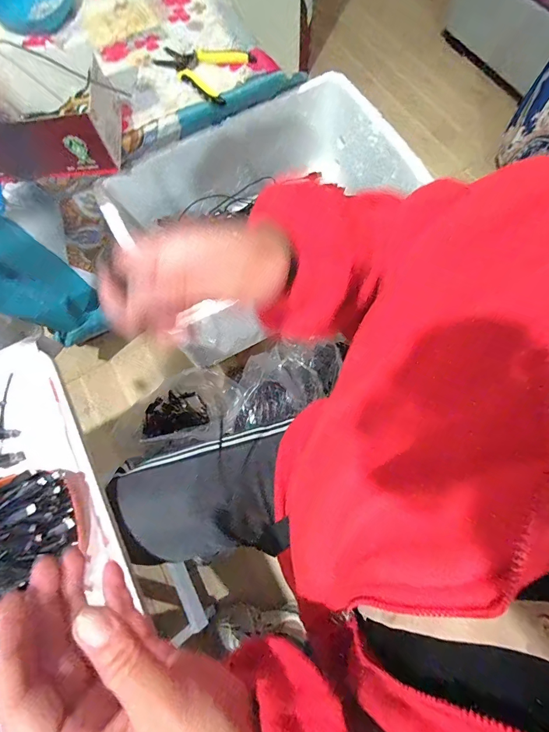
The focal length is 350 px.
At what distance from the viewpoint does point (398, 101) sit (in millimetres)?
1200

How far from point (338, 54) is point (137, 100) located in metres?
1.05

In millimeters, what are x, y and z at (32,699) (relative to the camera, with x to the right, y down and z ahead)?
(-110, 151, 161)

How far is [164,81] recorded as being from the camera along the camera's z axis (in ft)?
1.91

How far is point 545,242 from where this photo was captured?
0.21 meters

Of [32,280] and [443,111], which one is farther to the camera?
[443,111]

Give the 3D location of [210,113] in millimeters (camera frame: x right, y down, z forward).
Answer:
(-109, -427, 598)

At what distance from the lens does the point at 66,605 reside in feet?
0.65

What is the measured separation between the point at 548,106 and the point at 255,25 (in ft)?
3.01

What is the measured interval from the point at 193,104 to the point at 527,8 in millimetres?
1115

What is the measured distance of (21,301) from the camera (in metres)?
0.70

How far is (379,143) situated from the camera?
0.66 m

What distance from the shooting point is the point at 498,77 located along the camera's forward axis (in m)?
1.25

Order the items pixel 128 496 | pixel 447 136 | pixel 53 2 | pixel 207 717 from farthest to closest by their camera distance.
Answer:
1. pixel 447 136
2. pixel 53 2
3. pixel 128 496
4. pixel 207 717

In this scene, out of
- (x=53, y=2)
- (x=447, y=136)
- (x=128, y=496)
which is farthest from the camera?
(x=447, y=136)

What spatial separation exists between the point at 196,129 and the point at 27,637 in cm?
71.4

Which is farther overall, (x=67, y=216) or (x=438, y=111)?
(x=438, y=111)

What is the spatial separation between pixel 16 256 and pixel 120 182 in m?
0.23

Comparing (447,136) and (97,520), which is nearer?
(97,520)

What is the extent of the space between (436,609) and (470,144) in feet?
4.59

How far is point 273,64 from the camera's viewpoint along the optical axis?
60.3cm

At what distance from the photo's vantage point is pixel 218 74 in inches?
22.88

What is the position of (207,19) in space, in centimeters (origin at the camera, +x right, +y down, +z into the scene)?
(-11.9, -61.1, 62.5)
